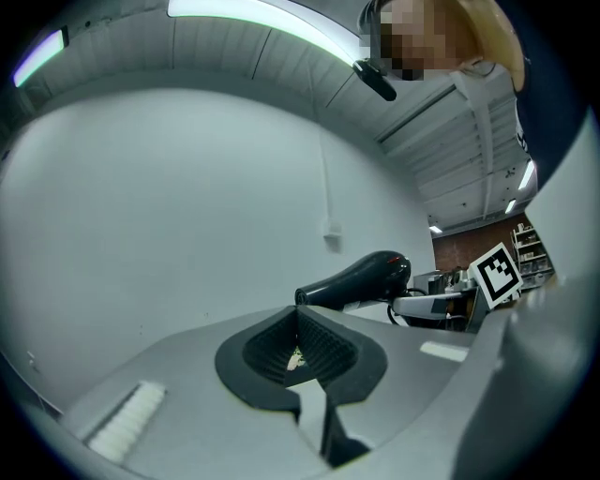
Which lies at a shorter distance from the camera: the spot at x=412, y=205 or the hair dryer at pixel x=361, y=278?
hair dryer at pixel x=361, y=278
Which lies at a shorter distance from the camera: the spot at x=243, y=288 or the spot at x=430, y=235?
spot at x=243, y=288
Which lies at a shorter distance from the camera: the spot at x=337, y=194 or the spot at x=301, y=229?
spot at x=301, y=229
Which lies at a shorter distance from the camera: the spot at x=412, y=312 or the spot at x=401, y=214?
spot at x=412, y=312
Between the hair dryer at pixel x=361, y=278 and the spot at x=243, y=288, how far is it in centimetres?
42.1
